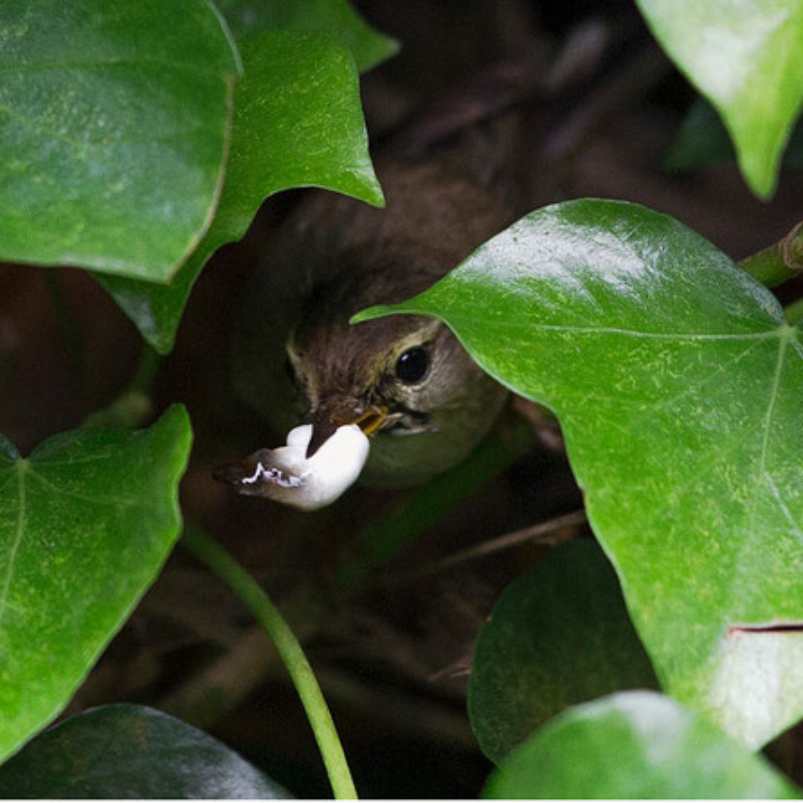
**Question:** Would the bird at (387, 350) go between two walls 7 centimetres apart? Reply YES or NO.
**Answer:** YES

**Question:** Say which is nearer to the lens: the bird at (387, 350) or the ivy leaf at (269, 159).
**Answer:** ivy leaf

